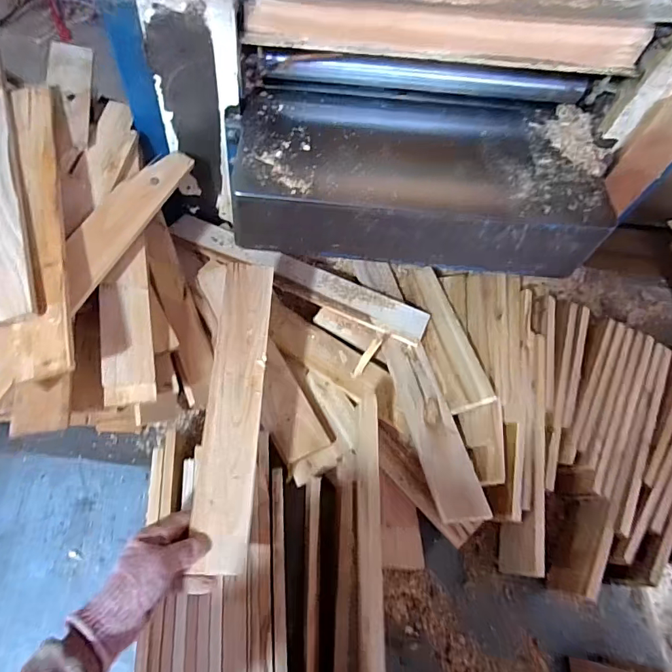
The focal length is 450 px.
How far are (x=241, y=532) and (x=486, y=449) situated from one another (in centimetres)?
36.4

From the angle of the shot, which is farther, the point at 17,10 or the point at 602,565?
the point at 17,10

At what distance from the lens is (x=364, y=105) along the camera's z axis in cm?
71.1

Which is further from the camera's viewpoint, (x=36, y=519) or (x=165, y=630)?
(x=36, y=519)

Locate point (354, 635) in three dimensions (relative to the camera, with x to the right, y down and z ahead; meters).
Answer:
(0.016, 0.352, 0.551)

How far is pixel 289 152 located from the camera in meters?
0.638

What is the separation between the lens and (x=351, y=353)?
0.731m

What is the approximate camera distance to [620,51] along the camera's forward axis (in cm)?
62.8

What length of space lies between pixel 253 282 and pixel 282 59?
0.346 meters

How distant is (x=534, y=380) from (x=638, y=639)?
1.141 ft

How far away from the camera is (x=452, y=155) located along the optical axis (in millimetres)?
679

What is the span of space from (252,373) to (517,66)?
556 millimetres

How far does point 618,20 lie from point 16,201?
0.811 meters

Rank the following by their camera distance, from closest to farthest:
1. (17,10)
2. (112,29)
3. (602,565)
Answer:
(112,29), (602,565), (17,10)

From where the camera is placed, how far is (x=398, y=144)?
2.213 ft

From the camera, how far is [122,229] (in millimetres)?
611

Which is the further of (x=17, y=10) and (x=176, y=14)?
(x=17, y=10)

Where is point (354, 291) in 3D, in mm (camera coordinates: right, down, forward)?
(25, -81, 790)

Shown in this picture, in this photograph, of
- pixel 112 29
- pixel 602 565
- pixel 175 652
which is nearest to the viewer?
pixel 175 652

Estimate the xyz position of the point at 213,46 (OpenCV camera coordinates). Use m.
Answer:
(-0.168, -0.392, 0.567)

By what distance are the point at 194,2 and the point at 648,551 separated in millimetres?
908

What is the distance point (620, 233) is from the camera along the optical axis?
5.636 ft

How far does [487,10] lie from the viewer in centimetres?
56.7
